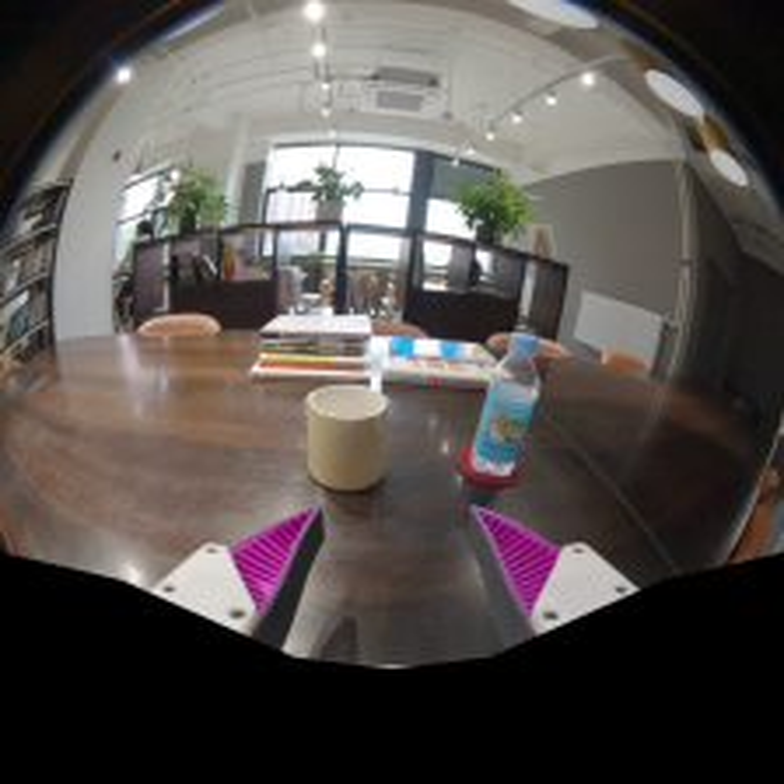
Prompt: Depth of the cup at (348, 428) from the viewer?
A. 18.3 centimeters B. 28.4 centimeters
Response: B. 28.4 centimeters

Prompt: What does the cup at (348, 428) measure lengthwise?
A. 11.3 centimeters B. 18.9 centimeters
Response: A. 11.3 centimeters

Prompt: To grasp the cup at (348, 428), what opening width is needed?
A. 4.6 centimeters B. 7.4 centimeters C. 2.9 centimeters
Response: B. 7.4 centimeters

